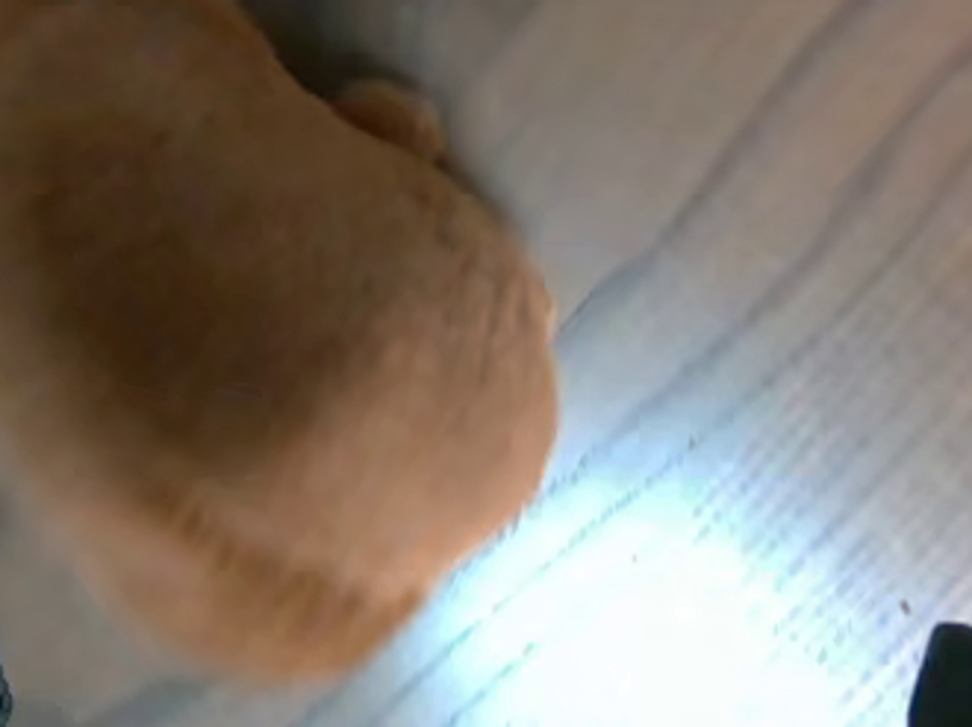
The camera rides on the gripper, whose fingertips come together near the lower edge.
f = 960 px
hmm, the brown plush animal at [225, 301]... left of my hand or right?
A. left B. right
A. left
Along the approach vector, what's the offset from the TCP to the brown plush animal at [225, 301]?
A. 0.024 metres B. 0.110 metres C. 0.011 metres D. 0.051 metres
D. 0.051 metres
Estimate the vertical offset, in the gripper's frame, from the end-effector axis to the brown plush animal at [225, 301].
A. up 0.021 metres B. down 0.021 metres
A. up 0.021 metres
